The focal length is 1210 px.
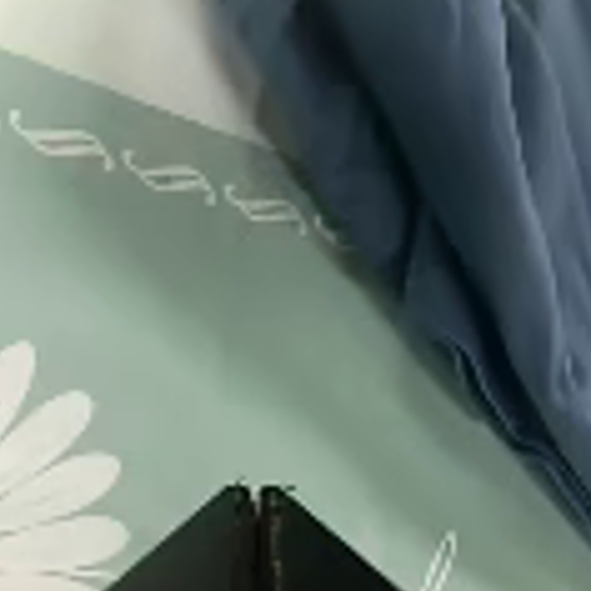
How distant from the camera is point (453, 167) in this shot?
37.1 cm

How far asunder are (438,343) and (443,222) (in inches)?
1.71

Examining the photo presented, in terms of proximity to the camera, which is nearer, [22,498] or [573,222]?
[22,498]

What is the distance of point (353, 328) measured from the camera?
0.382 meters

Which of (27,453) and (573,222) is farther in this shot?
(573,222)

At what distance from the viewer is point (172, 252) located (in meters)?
0.345

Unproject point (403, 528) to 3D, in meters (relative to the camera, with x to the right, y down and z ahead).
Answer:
(0.035, 0.076, 0.389)

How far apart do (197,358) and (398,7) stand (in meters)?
0.118

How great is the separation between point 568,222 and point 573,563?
0.124 metres

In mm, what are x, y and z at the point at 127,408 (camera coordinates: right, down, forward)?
(-47, 31, 332)

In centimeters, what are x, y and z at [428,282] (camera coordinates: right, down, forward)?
(4.3, -0.4, 39.0)

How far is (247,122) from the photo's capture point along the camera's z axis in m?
0.363

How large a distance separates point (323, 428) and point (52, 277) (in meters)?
0.100

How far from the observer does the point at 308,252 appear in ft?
1.225

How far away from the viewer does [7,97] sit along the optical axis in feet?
1.041

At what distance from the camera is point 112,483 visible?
328 mm

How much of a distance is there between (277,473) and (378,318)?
63mm

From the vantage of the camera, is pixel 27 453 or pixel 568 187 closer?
pixel 27 453

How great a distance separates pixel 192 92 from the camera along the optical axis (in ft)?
1.154

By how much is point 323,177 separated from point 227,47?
49 millimetres

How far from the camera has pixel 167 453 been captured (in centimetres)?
33.9
